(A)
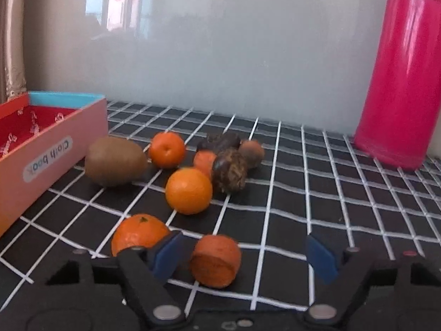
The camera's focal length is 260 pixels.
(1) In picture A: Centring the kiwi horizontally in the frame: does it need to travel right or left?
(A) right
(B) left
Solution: A
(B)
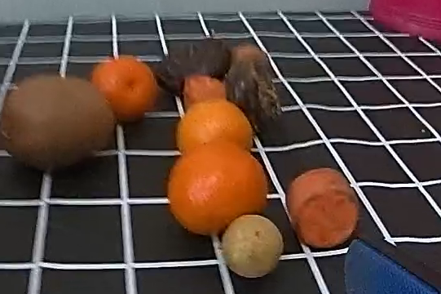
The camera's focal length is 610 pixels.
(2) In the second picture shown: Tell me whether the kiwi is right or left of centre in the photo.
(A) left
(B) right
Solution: A
